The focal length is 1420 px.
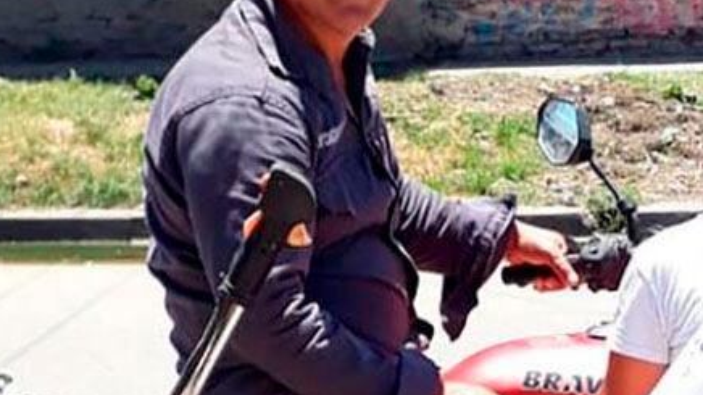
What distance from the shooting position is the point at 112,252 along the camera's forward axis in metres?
7.55

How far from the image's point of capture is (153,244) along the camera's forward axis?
2164 millimetres

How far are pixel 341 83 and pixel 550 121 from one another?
19.3 inches

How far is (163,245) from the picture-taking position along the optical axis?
2117mm

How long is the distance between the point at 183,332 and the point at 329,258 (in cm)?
26

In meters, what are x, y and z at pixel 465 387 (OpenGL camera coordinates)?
(0.17, -0.29, -2.18)

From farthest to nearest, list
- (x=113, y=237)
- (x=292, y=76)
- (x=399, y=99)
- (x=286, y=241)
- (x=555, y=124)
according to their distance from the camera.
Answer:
(x=399, y=99) → (x=113, y=237) → (x=555, y=124) → (x=292, y=76) → (x=286, y=241)

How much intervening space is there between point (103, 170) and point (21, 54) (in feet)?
14.4

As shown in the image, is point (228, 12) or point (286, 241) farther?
point (228, 12)

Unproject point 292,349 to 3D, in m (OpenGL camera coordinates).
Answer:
(-0.08, -0.21, -1.94)

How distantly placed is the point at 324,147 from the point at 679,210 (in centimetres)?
562

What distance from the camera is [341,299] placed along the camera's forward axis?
2103 mm

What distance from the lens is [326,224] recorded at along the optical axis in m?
2.07

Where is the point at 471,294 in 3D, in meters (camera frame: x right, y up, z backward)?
(0.23, -0.18, -2.67)

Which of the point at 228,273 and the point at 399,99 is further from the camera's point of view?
the point at 399,99

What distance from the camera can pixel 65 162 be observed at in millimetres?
8548

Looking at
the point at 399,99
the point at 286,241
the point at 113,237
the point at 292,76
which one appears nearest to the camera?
the point at 286,241

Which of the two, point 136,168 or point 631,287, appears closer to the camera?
point 631,287

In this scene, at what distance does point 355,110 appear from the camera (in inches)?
88.0

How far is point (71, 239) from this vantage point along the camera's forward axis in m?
7.81

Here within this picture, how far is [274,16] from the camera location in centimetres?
214

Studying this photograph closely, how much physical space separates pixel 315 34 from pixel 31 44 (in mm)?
10684

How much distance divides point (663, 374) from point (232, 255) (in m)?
0.60
